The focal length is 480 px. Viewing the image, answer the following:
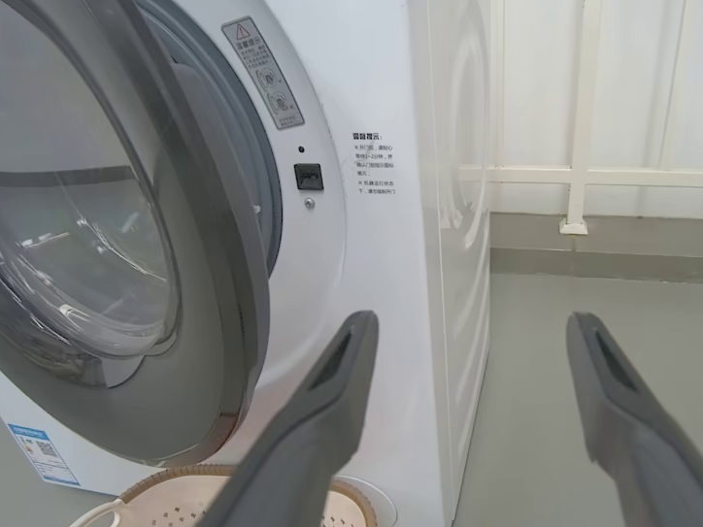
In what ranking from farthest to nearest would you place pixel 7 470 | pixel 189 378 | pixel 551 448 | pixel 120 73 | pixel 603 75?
pixel 603 75, pixel 7 470, pixel 551 448, pixel 189 378, pixel 120 73

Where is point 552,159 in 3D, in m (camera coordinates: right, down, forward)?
(0.538, -0.284, 1.223)

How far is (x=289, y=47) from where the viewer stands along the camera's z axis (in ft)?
1.21

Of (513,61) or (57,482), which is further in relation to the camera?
(513,61)

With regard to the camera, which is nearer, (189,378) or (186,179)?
(186,179)

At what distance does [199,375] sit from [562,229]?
1079mm

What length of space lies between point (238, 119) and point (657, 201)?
122.3 cm

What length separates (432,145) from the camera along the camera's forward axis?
1.257 feet

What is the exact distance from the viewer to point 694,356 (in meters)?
0.79

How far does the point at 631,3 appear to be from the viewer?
1037 millimetres

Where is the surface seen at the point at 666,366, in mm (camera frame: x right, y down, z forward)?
(582, 193, 782)

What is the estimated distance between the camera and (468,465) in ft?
2.18

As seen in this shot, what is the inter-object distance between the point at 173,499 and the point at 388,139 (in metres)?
0.48

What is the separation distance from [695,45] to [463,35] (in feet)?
3.08

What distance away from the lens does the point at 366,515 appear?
468mm

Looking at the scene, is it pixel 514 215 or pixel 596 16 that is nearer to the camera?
pixel 596 16

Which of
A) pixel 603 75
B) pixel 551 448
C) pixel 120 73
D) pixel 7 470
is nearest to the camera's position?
pixel 120 73

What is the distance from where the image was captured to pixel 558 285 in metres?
1.11

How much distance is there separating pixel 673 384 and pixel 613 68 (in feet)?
2.63

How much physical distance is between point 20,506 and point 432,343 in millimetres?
705

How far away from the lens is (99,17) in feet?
0.85

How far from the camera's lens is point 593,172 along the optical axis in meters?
1.15

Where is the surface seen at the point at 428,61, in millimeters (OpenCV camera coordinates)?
(56, -149, 354)
